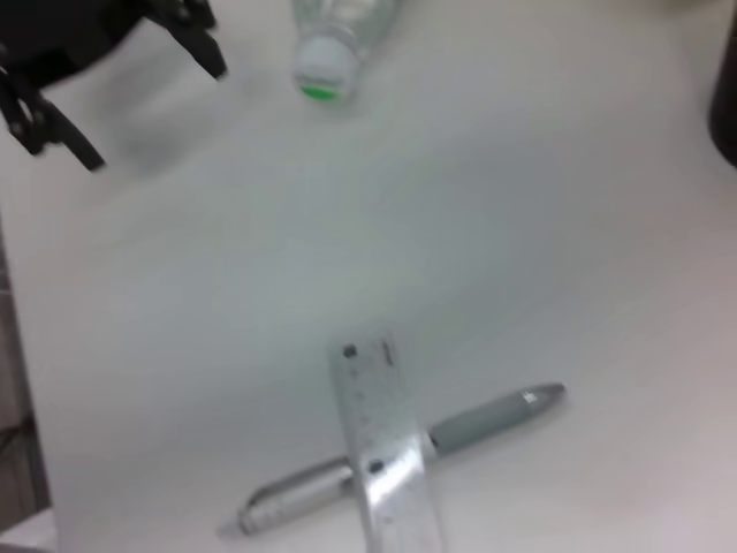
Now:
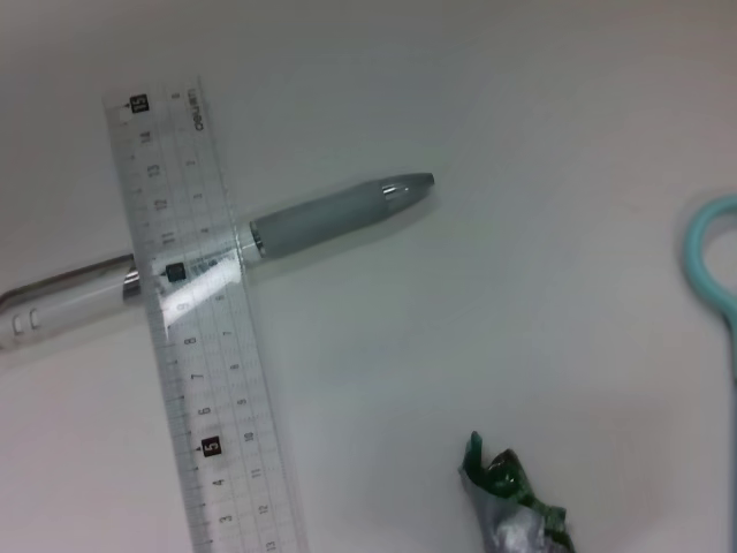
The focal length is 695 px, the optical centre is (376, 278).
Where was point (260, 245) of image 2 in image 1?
[436, 445]
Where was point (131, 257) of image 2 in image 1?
[346, 458]
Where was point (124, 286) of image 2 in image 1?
[342, 479]
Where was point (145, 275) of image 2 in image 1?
[356, 471]
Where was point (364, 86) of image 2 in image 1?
[504, 325]
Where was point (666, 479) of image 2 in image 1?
out of view
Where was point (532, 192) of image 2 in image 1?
[645, 395]
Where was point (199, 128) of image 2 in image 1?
[390, 364]
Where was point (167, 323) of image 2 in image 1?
[372, 507]
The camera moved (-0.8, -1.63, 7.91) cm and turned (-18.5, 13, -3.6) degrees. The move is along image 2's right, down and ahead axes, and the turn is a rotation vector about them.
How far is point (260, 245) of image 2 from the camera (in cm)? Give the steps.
Match in image 1: (436, 445)
Lens distortion: small
Without the rotation = (436, 445) rotated by (18.5, -13, 3.6) degrees = (273, 215)
Parallax in y = 215 - 245 = -30 px
Pixels from centre = 215 - 278 = -63 px
Depth = (focal length * move down - pixels from centre * move ahead) / parallax = (695 * (-1.63) - (-63) * 7.91) / (-30) = (-1132.85 - (-498.33)) / (-30) = -634.52 / (-30) = 21.2 cm
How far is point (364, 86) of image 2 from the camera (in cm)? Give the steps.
Match in image 1: (504, 325)
Lens distortion: small
Without the rotation = (504, 325) rotated by (18.5, -13, 3.6) degrees = (349, 100)
Parallax in x = 349 - 364 = -15 px
Pixels from centre = 349 - 376 = -27 px
Depth = (focal length * move right - pixels from centre * move ahead) / parallax = (695 * (-0.8) - (-27) * 7.91) / (-15) = (-556 - (-213.57)) / (-15) = -342.43 / (-15) = 22.8 cm
